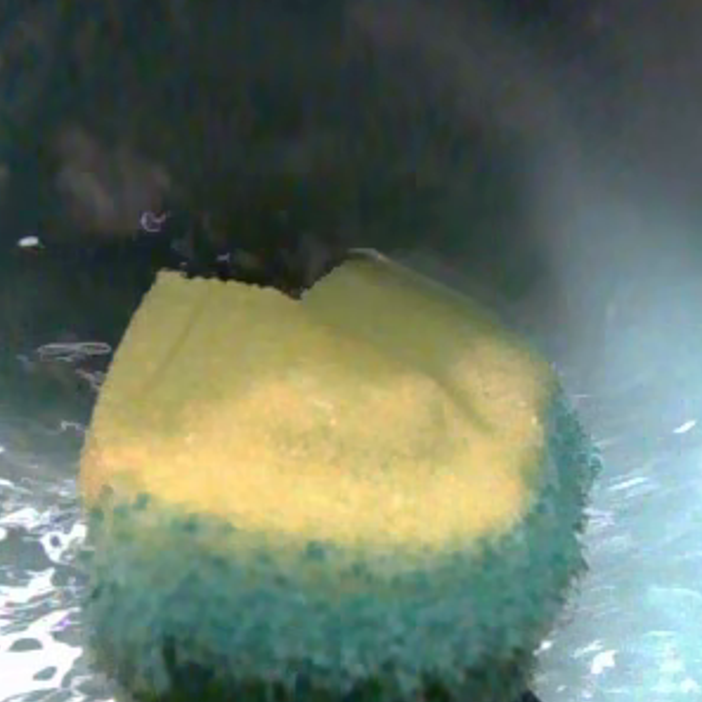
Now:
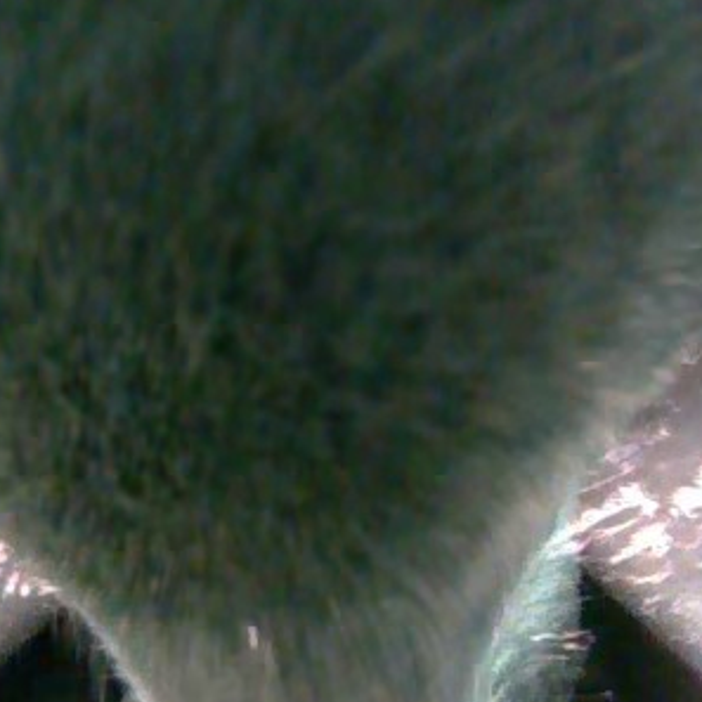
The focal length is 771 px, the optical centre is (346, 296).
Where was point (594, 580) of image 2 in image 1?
on the gripper
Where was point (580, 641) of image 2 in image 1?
on the gripper
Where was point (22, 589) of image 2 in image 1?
out of view
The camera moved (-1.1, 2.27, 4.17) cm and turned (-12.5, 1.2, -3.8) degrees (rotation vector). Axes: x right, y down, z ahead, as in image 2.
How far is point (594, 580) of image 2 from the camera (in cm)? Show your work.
Match in image 1: it moves with the camera, so can't triangulate
Depth by eye ≈ 7.6 cm
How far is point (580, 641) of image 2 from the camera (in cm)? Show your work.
Match in image 1: it moves with the camera, so can't triangulate
Depth by eye ≈ 6.9 cm
